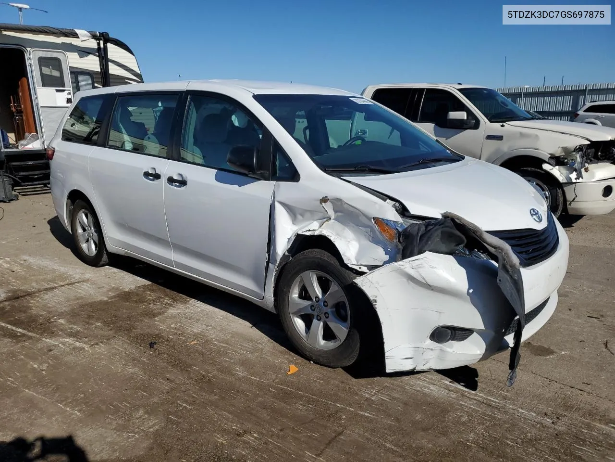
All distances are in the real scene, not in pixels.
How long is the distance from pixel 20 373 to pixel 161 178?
1.77 meters

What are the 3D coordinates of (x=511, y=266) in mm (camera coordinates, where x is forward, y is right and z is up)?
(2867, 1106, -194)

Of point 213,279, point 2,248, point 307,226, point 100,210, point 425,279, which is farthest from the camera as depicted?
point 2,248

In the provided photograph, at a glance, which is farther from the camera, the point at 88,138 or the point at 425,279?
the point at 88,138

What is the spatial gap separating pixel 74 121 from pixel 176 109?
191 centimetres

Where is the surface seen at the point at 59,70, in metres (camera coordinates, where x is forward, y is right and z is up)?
(11.12, -5.21, 3.38)

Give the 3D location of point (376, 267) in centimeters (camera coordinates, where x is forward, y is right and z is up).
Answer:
(309, 40, -21)

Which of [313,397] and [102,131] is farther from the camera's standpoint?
[102,131]

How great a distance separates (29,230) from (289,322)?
562cm

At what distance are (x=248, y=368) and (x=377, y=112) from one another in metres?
2.49

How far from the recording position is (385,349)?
9.96 ft

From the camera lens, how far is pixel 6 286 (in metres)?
5.25

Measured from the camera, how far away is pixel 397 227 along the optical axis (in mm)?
3127

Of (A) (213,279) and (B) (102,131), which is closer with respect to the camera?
(A) (213,279)

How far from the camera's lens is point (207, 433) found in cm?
290

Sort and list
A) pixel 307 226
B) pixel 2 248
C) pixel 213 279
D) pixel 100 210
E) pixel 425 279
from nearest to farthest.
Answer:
pixel 425 279
pixel 307 226
pixel 213 279
pixel 100 210
pixel 2 248

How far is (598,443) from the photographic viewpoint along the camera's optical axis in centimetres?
277

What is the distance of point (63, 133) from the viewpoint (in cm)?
580

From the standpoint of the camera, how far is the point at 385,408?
312 cm

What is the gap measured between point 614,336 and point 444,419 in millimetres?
1871

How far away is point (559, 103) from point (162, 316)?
60.5ft

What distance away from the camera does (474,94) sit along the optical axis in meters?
8.27

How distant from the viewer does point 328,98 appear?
14.6 ft
